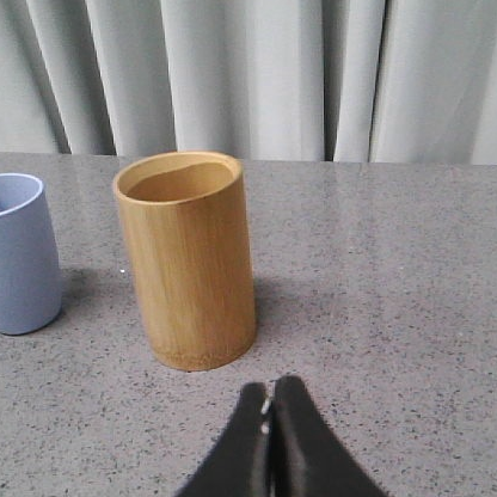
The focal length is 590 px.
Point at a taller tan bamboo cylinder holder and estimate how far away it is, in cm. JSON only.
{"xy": [196, 214], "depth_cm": 33.9}
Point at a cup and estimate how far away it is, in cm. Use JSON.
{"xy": [2, 253], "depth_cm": 39.9}
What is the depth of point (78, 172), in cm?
71.5
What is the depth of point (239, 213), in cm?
36.0
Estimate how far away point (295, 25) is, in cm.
63.0
